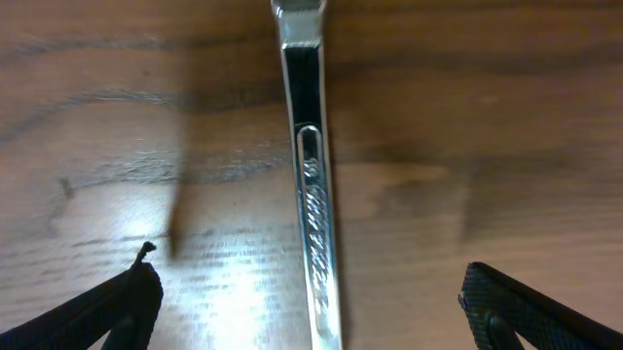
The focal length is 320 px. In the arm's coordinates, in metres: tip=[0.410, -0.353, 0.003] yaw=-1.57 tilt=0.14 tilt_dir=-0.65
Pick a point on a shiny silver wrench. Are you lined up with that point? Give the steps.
Shiny silver wrench: pixel (310, 121)
Spot straight below the gripper: (306, 279)
Gap right in the picture ≈ 0.001 m
Gap up in the picture ≈ 0.049 m
Picture right, in the arm's axes = (cos(yaw), sin(yaw)) = (cos(-1.57), sin(-1.57)) = (0.001, -1.000)
Picture up, in the arm's axes = (-sin(yaw), cos(yaw)) = (1.000, 0.001)
Move = gap right × picture right + gap up × picture up = 0.001 × (0.001, -1.000) + 0.049 × (1.000, 0.001) = (0.049, -0.001) m
Goal = tip + move = (0.410, -0.353) + (0.049, -0.001) = (0.459, -0.354) m
Distance to move = √(0.049² + (-0.001)²) = 0.049 m
Lined up (within 0.02 m)? 0.049 ≥ 0.02, so no
